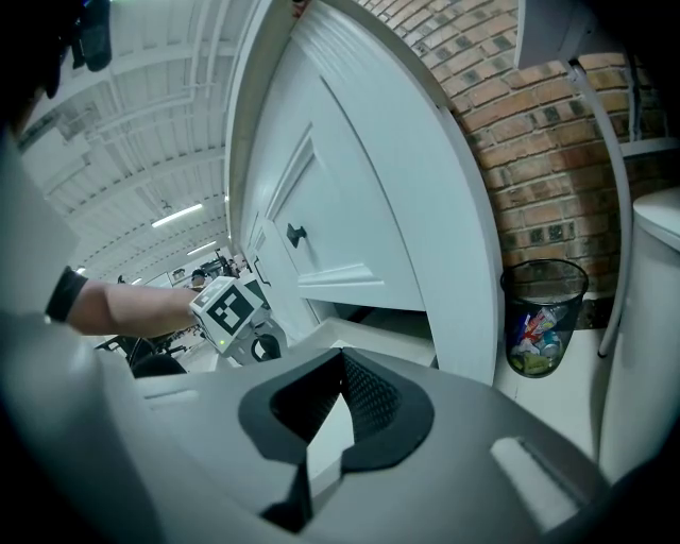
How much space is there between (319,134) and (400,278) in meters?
0.146

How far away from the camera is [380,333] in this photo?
0.245 metres

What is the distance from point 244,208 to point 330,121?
0.438m

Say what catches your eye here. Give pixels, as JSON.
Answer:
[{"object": "black wire bin", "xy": [541, 318]}]

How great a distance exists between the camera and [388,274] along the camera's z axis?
0.136 meters

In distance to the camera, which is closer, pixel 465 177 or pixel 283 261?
pixel 465 177

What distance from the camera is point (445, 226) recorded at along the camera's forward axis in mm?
84

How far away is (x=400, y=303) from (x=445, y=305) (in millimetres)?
42

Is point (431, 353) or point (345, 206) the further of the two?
point (431, 353)

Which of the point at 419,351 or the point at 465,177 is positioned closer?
the point at 465,177

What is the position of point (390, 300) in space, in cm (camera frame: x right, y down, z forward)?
(4.5, 2.8, 14.5)

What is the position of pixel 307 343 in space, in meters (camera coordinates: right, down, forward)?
(-0.077, 0.163, 0.331)

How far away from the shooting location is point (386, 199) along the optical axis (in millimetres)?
107

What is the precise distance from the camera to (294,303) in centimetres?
42.6

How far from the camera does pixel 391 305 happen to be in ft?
0.484

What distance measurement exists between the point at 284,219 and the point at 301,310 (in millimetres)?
249

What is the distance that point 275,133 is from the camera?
16.4cm

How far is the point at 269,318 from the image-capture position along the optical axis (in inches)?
10.33
